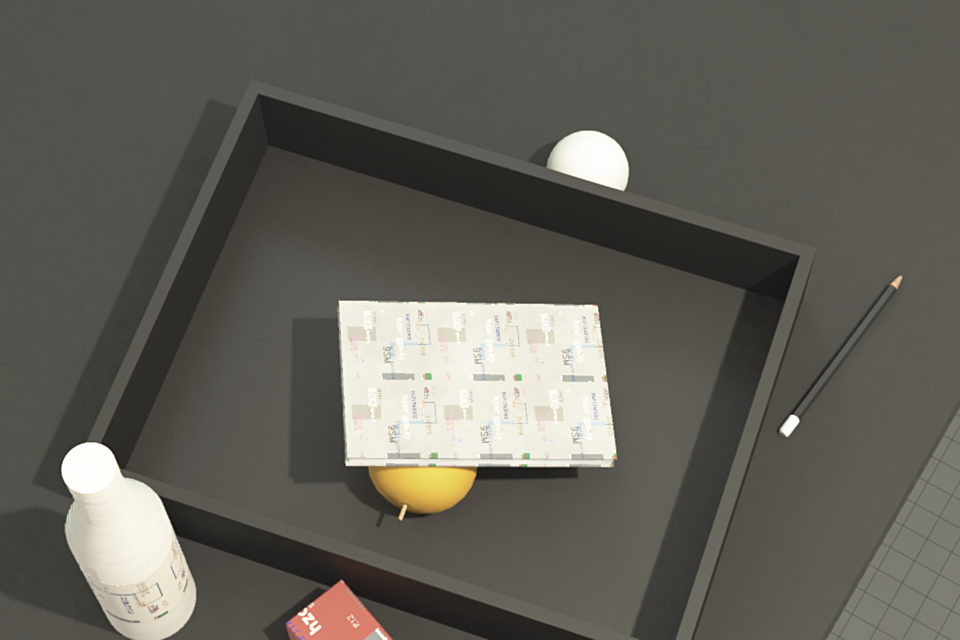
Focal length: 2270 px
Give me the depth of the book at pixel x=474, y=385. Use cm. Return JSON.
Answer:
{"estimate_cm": 145}
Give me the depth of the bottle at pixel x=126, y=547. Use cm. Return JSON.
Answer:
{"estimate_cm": 132}
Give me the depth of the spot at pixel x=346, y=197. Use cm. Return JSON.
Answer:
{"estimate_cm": 159}
